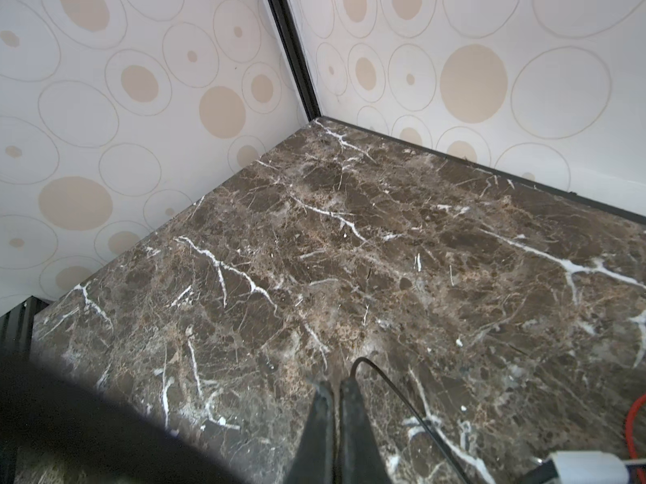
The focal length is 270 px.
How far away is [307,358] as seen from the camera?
316 mm

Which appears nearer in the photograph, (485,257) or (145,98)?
(485,257)

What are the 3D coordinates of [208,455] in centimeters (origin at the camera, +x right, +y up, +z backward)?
(-11.6, -20.4, -28.7)

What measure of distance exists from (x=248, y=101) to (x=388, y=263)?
0.526 m

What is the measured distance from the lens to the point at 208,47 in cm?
57.0

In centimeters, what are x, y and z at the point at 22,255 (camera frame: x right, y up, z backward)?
(-56.3, -2.3, -54.3)

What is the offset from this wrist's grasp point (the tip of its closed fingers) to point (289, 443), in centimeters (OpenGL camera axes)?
(-3.6, -13.4, -17.4)

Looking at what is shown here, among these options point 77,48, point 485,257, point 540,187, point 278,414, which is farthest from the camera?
point 77,48

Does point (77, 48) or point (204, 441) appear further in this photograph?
point (77, 48)

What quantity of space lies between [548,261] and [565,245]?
0.031 meters

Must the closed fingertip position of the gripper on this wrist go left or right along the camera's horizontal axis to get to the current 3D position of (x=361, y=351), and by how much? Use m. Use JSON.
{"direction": "right", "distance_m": 0.039}

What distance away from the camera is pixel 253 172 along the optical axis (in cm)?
62.7

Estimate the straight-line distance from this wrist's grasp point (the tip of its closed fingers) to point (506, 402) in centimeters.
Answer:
22.5

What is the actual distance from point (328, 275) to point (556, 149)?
35.0 cm

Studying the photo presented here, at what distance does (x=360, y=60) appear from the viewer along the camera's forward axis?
530 millimetres

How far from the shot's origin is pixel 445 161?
44.9 centimetres

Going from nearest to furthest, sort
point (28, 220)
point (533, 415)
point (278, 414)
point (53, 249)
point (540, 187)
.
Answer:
1. point (533, 415)
2. point (278, 414)
3. point (540, 187)
4. point (28, 220)
5. point (53, 249)

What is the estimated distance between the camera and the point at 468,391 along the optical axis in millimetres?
245

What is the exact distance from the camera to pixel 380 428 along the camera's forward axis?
0.251m

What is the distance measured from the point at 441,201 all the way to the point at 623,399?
26.8 cm

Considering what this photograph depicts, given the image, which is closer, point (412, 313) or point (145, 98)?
point (412, 313)

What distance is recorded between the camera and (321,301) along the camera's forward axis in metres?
0.356

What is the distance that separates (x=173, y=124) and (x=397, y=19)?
47.5 centimetres

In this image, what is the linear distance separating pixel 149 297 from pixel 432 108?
0.567 meters

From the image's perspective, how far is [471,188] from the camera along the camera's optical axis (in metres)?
0.394

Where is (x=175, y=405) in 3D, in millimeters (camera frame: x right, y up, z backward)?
(-173, -180, -333)

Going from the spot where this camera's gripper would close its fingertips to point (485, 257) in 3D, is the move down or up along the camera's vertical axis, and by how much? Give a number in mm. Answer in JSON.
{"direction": "up", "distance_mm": 32}
